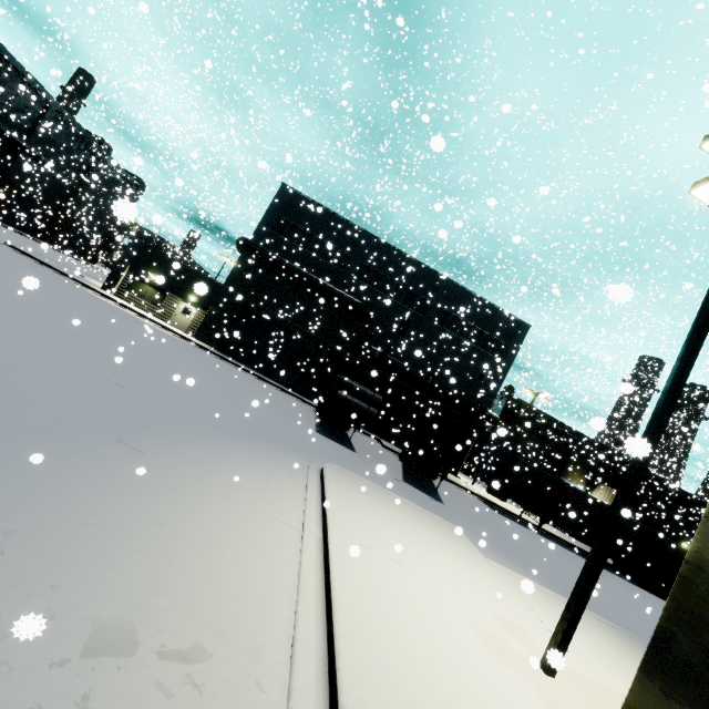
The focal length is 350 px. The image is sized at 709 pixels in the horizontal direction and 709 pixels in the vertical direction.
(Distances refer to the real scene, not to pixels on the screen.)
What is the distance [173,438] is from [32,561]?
15.0 ft

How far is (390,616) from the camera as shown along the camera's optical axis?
16.2 feet

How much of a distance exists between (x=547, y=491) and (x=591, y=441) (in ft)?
76.1

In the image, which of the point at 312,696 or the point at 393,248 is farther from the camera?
the point at 393,248

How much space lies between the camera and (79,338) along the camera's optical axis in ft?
38.1

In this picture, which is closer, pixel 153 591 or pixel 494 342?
pixel 153 591

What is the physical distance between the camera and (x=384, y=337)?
1200 inches

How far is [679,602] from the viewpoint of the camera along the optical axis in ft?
16.5

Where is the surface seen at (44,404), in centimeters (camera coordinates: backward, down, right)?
(-621, 88, -542)

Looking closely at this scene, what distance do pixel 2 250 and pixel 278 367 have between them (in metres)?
18.8

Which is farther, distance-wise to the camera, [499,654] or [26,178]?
[26,178]

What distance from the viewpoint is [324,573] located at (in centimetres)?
547

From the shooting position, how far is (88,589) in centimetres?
328

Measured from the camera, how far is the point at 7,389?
19.9 ft

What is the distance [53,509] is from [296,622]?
307cm

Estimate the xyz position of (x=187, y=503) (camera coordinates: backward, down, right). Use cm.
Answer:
(-554, 233, -260)

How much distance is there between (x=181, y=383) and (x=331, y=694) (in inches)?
451

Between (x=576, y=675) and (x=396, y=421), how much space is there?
2447 cm

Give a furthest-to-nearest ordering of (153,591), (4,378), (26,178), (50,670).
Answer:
(26,178), (4,378), (153,591), (50,670)

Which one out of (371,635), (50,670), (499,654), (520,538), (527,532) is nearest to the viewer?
(50,670)

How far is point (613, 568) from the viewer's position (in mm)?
26875

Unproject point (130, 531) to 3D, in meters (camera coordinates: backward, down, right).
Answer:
(-4.30, 2.14, -2.72)

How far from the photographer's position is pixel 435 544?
9180mm
